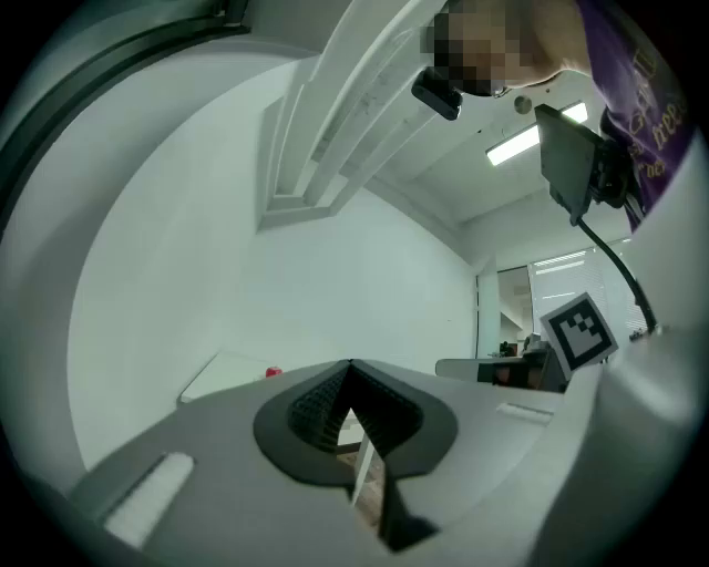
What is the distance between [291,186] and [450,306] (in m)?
2.17

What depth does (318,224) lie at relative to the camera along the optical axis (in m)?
1.28

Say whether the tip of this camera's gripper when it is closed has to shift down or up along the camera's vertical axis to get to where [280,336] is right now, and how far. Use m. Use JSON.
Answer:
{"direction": "down", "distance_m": 0.298}

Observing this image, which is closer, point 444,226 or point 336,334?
point 336,334

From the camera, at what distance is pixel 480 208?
250.2 centimetres

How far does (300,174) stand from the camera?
102.0 cm

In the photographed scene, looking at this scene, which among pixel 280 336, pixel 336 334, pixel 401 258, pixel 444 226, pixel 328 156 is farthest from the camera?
pixel 444 226

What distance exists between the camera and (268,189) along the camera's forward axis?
902mm

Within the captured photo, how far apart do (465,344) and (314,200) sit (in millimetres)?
2576

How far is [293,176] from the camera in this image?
103.6cm

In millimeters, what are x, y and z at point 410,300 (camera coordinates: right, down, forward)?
(557, 188, 1616)

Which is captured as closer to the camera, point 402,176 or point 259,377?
point 259,377

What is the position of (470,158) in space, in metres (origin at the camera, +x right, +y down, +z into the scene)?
(1.629, -1.739, 1.759)

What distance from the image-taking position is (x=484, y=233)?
8.294ft

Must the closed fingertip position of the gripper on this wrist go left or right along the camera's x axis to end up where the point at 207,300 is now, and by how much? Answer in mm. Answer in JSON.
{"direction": "left", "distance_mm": 563}

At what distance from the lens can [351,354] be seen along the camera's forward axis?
1212mm

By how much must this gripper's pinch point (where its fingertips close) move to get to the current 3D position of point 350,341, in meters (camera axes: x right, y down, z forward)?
(-0.038, 0.402, 1.119)

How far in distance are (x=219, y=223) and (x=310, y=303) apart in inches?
31.16

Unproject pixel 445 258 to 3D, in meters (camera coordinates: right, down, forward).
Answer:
(1.247, -0.320, 2.111)

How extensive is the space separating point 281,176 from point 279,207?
0.753 ft

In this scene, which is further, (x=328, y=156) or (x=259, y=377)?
(x=328, y=156)

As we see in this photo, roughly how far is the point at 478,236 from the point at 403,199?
1.68m

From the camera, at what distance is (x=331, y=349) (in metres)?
1.15

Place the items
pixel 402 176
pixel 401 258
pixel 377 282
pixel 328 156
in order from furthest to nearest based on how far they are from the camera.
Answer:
pixel 402 176
pixel 401 258
pixel 377 282
pixel 328 156

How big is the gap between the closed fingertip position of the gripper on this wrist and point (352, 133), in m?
1.02

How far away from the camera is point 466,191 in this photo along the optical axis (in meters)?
2.28

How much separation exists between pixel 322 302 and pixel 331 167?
2.993 ft
